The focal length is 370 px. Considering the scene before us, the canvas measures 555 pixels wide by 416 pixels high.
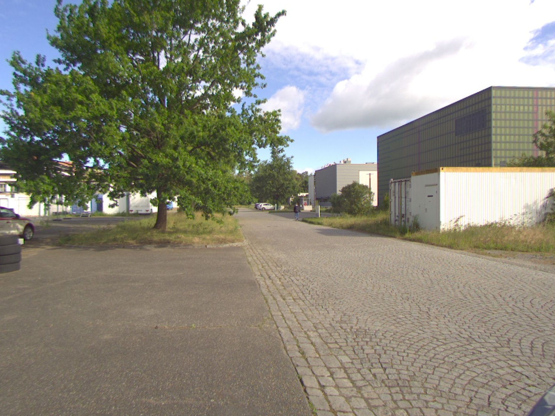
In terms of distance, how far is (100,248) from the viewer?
499 inches

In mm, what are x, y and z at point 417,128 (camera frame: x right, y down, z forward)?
(15718, -8673, 43113)

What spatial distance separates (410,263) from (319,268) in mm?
2243

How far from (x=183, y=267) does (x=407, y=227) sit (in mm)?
12569

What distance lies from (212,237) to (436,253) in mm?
7915

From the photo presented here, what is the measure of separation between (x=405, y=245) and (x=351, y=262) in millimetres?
3922

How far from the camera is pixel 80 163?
16.4m

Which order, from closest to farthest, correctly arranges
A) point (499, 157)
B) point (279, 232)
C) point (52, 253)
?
1. point (52, 253)
2. point (279, 232)
3. point (499, 157)

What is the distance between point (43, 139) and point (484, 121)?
32.4 m

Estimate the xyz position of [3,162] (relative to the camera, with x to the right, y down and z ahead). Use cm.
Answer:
(-873, -140, 1147)

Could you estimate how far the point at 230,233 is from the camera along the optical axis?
16270 mm

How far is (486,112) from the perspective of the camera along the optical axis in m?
31.9

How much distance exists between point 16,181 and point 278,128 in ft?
33.7

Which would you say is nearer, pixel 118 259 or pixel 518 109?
pixel 118 259

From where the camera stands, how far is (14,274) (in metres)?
7.80

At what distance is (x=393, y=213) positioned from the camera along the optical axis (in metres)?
20.0

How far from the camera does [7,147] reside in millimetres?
12801

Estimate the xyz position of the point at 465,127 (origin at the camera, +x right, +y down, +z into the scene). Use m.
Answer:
(16.90, -6.98, 34.66)

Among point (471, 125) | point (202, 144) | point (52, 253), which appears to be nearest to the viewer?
point (52, 253)

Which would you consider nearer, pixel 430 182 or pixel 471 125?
pixel 430 182

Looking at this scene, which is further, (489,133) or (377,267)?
(489,133)

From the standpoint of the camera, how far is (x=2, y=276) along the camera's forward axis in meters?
7.60

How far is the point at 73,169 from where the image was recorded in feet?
49.4
